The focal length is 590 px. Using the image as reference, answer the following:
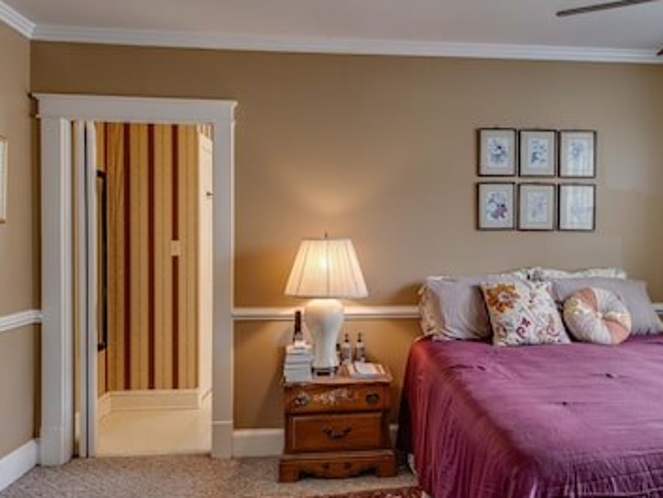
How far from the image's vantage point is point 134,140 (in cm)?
468

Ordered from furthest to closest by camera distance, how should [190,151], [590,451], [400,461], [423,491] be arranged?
[190,151] > [400,461] > [423,491] > [590,451]

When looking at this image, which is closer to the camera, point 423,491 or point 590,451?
point 590,451

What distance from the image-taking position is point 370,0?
2.89 meters

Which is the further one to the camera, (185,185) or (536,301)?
(185,185)

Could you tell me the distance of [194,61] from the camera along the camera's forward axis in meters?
3.53

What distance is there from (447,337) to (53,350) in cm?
221

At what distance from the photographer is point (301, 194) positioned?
352 cm

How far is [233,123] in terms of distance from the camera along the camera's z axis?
138 inches

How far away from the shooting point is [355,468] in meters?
3.11

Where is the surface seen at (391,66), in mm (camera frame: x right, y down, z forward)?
(373, -1094, 3508)

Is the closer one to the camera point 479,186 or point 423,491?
point 423,491

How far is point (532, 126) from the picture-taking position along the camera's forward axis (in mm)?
3494

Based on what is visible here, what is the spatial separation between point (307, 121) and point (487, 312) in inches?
60.4

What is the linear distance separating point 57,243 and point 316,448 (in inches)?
72.8

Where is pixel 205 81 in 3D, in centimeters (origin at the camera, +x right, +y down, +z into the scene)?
(-71, -97, 353)

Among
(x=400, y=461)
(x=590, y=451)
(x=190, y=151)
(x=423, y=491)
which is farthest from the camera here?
(x=190, y=151)

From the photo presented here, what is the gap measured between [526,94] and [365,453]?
2309mm

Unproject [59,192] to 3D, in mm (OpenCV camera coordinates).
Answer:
(-1494, -316, 3526)

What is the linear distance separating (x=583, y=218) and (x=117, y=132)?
344 centimetres

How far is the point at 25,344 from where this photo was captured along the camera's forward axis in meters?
3.45

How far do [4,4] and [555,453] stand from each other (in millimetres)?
3304

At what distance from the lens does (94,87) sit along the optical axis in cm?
354
